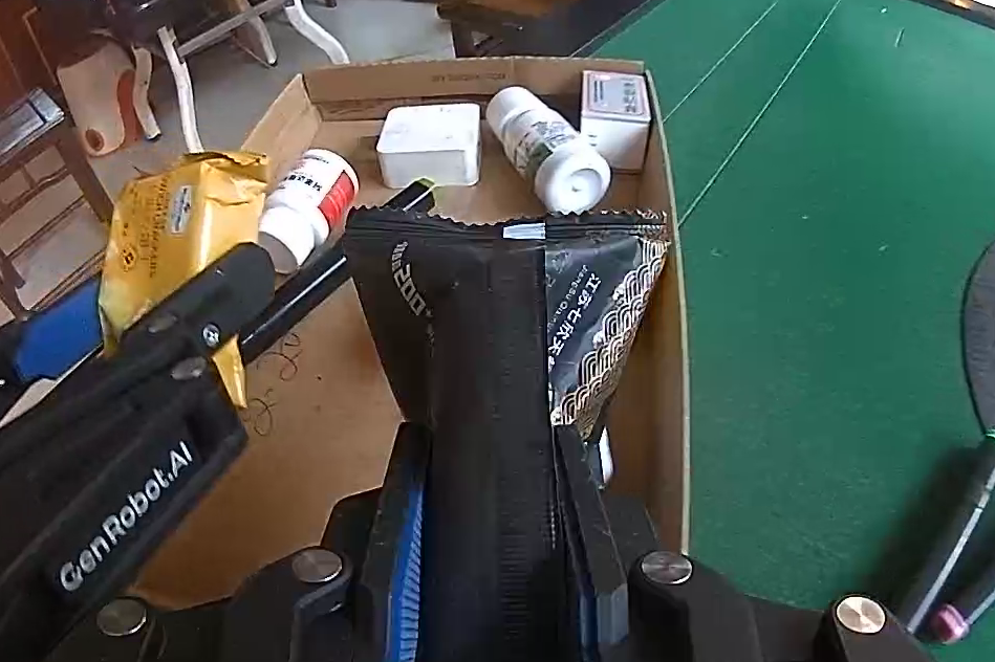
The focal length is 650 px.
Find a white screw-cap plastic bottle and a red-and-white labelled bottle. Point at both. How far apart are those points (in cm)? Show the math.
White screw-cap plastic bottle: pixel (552, 151), depth ≈ 28.5 cm
Red-and-white labelled bottle: pixel (312, 203), depth ≈ 28.3 cm
Offset across the image ≈ 11.0 cm
Depth offset = 28.5 − 28.3 = 0.2 cm
Distance = √(offset across the image² + depth offset²) = √(11.0² + 0.2²) = 11.0 cm
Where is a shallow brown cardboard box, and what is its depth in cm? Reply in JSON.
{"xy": [676, 338], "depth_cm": 21.0}
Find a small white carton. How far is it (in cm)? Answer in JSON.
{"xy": [617, 106], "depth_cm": 30.6}
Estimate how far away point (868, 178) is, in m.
0.307
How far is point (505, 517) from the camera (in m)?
0.093
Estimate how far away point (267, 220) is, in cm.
27.4
